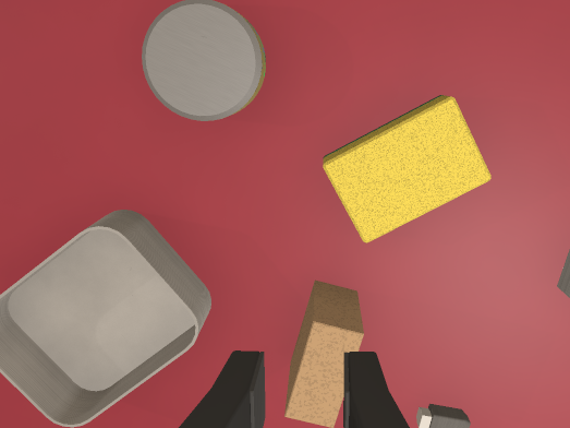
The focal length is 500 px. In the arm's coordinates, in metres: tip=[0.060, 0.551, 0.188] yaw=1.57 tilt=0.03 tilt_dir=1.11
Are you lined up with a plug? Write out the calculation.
Plug: at (444, 420)
Going straight down, the gripper lands at: (316, 194)
Gap right in the picture ≈ 0.112 m
Gap up in the picture ≈ -0.200 m
Picture right, in the arm's axes = (cos(yaw), sin(yaw)) = (cos(1.57), sin(1.57)) = (0.001, 1.000)
Picture up, in the arm's axes = (-sin(yaw), cos(yaw)) = (-1.000, 0.001)
Move = gap right * picture right + gap up * picture up = 0.112 * (0.001, 1.000) + (-0.200) * (-1.000, 0.001) = (0.200, 0.112) m
Target = tip + move = (0.060, 0.551) + (0.200, 0.112) = (0.260, 0.663) m
Length of the move = sqrt(0.200^2 + 0.112^2) = 0.229 m
Lined up (within 0.02 m)? 0.229 >= 0.02, so no
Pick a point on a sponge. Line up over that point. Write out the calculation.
Sponge: at (407, 167)
Going straight down, the gripper lands at: (316, 194)
Gap right in the picture ≈ 0.068 m
Gap up in the picture ≈ 0.029 m
Picture right, in the arm's axes = (cos(yaw), sin(yaw)) = (cos(1.57), sin(1.57)) = (0.001, 1.000)
Picture up, in the arm's axes = (-sin(yaw), cos(yaw)) = (-1.000, 0.001)
Move = gap right * picture right + gap up * picture up = 0.068 * (0.001, 1.000) + 0.029 * (-1.000, 0.001) = (-0.029, 0.068) m
Target = tip + move = (0.060, 0.551) + (-0.029, 0.068) = (0.031, 0.619) m
Length of the move = sqrt((-0.029)^2 + 0.068^2) = 0.074 m
Lined up to begin with (within 0.02 m)? 0.074 >= 0.02, so no
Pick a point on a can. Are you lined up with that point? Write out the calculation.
Can: at (203, 59)
Going straight down, the gripper lands at: (316, 194)
Gap right in the picture ≈ -0.079 m
Gap up in the picture ≈ 0.106 m
Picture right, in the arm's axes = (cos(yaw), sin(yaw)) = (cos(1.57), sin(1.57)) = (0.001, 1.000)
Picture up, in the arm's axes = (-sin(yaw), cos(yaw)) = (-1.000, 0.001)
Move = gap right * picture right + gap up * picture up = -0.079 * (0.001, 1.000) + 0.106 * (-1.000, 0.001) = (-0.106, -0.079) m
Target = tip + move = (0.060, 0.551) + (-0.106, -0.079) = (-0.046, 0.472) m
Length of the move = sqrt((-0.106)^2 + (-0.079)^2) = 0.132 m
Lined up (within 0.02 m)? 0.132 >= 0.02, so no
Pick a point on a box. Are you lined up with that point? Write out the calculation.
Box: at (323, 354)
Going straight down, the gripper lands at: (316, 194)
Gap right in the picture ≈ 0.006 m
Gap up in the picture ≈ -0.100 m
Picture right, in the arm's axes = (cos(yaw), sin(yaw)) = (cos(1.57), sin(1.57)) = (0.001, 1.000)
Picture up, in the arm's axes = (-sin(yaw), cos(yaw)) = (-1.000, 0.001)
Move = gap right * picture right + gap up * picture up = 0.006 * (0.001, 1.000) + (-0.100) * (-1.000, 0.001) = (0.100, 0.006) m
Target = tip + move = (0.060, 0.551) + (0.100, 0.006) = (0.160, 0.557) m
Length of the move = sqrt(0.100^2 + 0.006^2) = 0.100 m
Lined up (within 0.02 m)? 0.100 >= 0.02, so no
